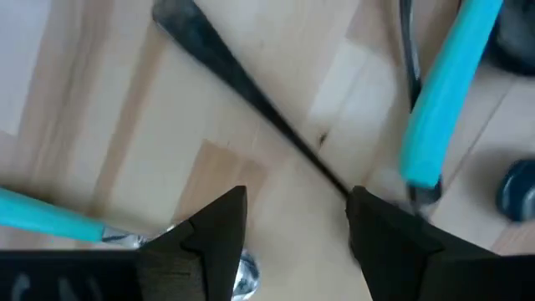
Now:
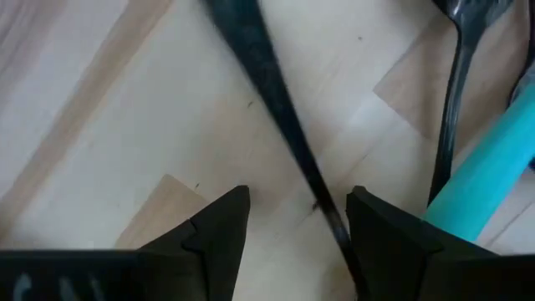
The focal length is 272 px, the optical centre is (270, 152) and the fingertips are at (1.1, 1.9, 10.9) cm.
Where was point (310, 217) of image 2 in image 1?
[320, 149]
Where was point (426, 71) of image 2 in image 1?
[384, 12]
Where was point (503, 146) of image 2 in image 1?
[452, 54]
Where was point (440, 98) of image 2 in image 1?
[398, 30]
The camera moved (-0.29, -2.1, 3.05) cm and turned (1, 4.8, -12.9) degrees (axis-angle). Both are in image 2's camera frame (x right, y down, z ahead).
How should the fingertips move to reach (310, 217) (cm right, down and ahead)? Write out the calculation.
Match in image 1: (320, 149)
Lens distortion: small
Without the rotation = (320, 149) rotated by (-1, -4.8, 12.9) degrees = (296, 162)
Shift in y = 162 - 217 = -55 px
Pixels from centre = 162 - 152 = 10 px
Depth = (focal length * move down - pixels from centre * move ahead) / shift = (272 * (-2.1) - 10 * 3.05) / (-55) = (-571.2 - 30.5) / (-55) = -601.7 / (-55) = 10.9 cm
Right of the camera = (x - centre x) * depth / focal length = (310 - 270) * 10.9 / 272 = 1.6 cm
Down from the camera = (y - centre y) * depth / focal length = (217 - 152) * 10.9 / 272 = 2.6 cm
Offset = (right, down, depth) - fingertips = (1.6, 2.6, 10.9) - (1.1, 1.9, 10.9) = (0.5, 0.7, 0.0) cm
Would closing now pinch that exact spot? yes
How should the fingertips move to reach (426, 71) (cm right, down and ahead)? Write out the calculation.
Match in image 1: (384, 12)
Lens distortion: small
Without the rotation = (384, 12) rotated by (-1, -4.8, 12.9) degrees = (384, 48)
Shift in x = 384 - 426 = -42 px
Pixels from centre = 384 - 270 = 114 px
Depth = (focal length * move right - pixels from centre * move ahead) / shift = (272 * (-0.29) - 114 * 3.05) / (-42) = (-78.88 - 347.7) / (-42) = -426.58 / (-42) = 10.2 cm
Right of the camera = (x - centre x) * depth / focal length = (426 - 270) * 10.2 / 272 = 5.8 cm
Down from the camera = (y - centre y) * depth / focal length = (71 - 152) * 10.2 / 272 = -3.0 cm
Offset = (right, down, depth) - fingertips = (5.8, -3.0, 10.2) - (1.1, 1.9, 10.9) = (4.7, -4.9, -0.7) cm
Would closing now pinch that exact spot? no
